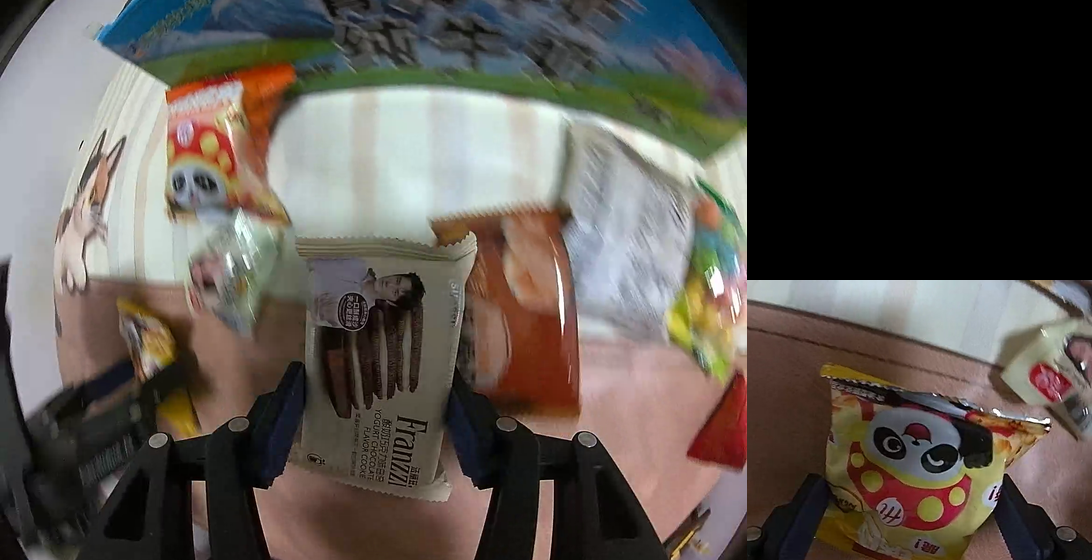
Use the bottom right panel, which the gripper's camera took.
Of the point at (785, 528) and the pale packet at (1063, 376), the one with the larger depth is the pale packet at (1063, 376).
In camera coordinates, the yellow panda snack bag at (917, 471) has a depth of 9 cm.
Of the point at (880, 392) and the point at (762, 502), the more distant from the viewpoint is the point at (762, 502).
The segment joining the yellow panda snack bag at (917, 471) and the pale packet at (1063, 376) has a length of 7 cm.
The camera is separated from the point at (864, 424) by 9 cm.
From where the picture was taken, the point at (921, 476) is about 9 cm away.
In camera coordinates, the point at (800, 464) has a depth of 11 cm.
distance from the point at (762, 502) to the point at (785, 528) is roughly 4 cm
